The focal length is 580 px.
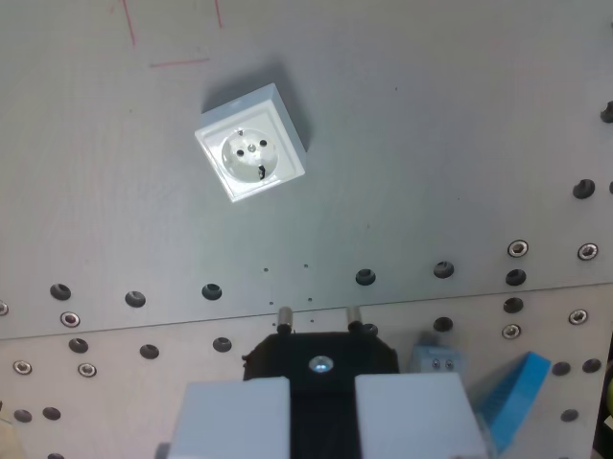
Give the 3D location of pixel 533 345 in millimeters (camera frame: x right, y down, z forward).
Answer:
(216, 111, 562)

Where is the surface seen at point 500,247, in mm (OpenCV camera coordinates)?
(168, 16, 513)

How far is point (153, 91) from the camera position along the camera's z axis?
44.8cm

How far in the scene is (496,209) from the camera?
0.497 meters

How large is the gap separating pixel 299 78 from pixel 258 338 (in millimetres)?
246

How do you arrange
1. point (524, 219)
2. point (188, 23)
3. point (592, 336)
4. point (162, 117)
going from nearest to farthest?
point (188, 23) → point (162, 117) → point (524, 219) → point (592, 336)

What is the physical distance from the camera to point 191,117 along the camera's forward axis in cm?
45.7

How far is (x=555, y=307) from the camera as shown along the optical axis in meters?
0.542

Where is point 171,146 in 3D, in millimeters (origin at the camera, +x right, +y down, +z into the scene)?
(-107, -66, 468)

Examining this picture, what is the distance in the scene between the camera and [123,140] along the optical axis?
0.466 meters

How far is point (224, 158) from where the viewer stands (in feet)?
1.387

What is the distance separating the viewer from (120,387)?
1.898 feet

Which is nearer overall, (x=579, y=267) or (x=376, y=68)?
(x=376, y=68)

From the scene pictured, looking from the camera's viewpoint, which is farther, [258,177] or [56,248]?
[56,248]

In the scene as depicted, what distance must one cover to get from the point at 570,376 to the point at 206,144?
0.421m

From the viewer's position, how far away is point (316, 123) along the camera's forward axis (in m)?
0.459

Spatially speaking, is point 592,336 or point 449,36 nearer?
point 449,36

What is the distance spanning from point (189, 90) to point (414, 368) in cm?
31.8

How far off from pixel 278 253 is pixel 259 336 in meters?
0.092

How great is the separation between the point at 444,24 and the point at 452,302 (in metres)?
0.242

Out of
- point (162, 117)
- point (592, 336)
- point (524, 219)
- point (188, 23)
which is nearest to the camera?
point (188, 23)

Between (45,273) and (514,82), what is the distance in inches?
16.54

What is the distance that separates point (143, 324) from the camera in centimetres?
54.5
